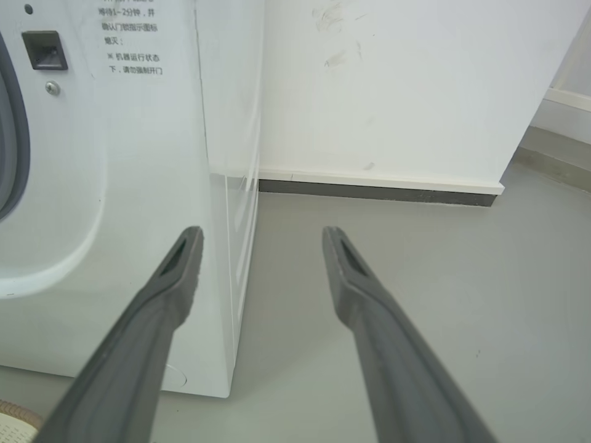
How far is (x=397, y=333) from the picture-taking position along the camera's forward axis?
75 mm

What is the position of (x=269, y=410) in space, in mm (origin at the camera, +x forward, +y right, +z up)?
(463, -40, -289)

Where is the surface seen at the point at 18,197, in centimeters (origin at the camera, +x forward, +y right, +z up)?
(23.2, -23.9, 2.1)

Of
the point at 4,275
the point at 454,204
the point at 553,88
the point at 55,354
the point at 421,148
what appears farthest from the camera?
the point at 553,88

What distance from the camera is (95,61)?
0.15m

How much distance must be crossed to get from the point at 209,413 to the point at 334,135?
675 millimetres

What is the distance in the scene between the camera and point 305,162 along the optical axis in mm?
864

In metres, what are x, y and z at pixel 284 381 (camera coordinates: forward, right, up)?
(0.501, -0.019, -0.262)

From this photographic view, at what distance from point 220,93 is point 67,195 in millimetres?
154

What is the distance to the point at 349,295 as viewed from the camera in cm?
8.9

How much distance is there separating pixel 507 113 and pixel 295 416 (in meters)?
0.82

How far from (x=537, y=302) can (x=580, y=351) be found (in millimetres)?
112

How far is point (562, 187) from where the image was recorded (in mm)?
1079

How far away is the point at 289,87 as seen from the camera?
2.417 feet

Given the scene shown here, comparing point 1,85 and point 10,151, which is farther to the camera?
point 10,151

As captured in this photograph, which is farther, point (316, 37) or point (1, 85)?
point (316, 37)

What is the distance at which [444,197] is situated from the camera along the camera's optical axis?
3.030ft

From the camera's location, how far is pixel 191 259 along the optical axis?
91 mm

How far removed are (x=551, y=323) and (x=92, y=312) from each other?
2.658ft

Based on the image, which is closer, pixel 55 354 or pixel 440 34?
pixel 55 354

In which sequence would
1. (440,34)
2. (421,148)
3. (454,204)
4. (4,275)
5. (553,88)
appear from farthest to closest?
(553,88) → (454,204) → (421,148) → (440,34) → (4,275)

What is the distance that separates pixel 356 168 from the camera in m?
0.87
